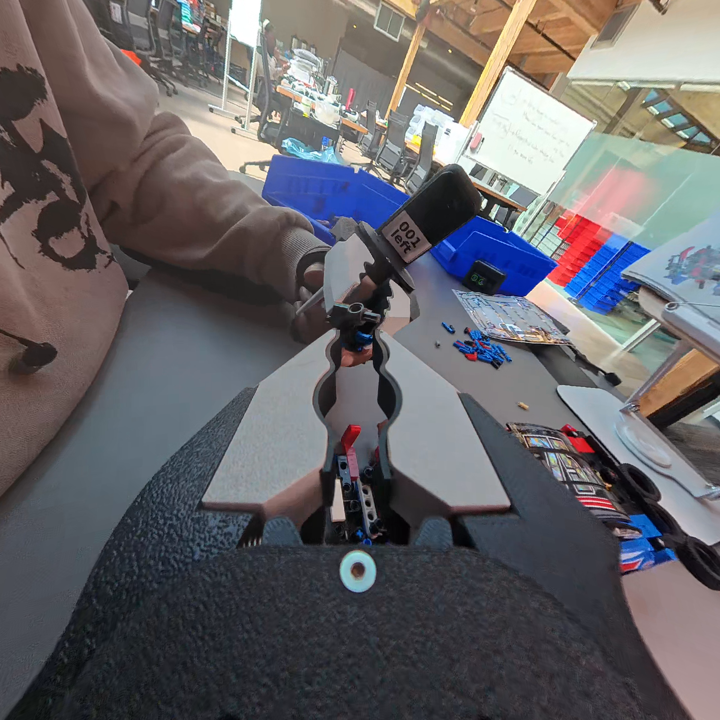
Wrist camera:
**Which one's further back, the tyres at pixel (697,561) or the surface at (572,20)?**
The surface at (572,20)

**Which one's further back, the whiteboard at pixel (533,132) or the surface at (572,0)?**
The surface at (572,0)

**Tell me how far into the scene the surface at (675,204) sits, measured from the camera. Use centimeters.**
341.9 cm

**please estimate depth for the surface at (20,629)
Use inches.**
4.8 in

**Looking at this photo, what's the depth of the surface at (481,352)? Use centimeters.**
44.9 cm

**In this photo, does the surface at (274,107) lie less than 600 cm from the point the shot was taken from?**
Yes

